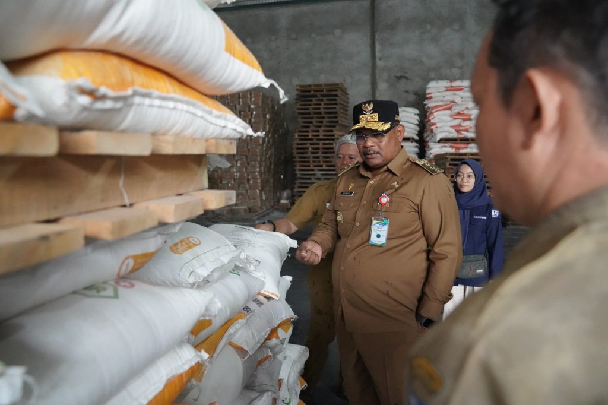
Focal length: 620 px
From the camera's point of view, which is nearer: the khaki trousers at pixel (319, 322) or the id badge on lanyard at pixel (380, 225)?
the id badge on lanyard

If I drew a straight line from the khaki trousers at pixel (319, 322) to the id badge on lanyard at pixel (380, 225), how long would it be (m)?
around 0.625 metres

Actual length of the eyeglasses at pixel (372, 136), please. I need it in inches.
around 6.1 inches

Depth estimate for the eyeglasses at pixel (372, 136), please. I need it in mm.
around 2061 millimetres

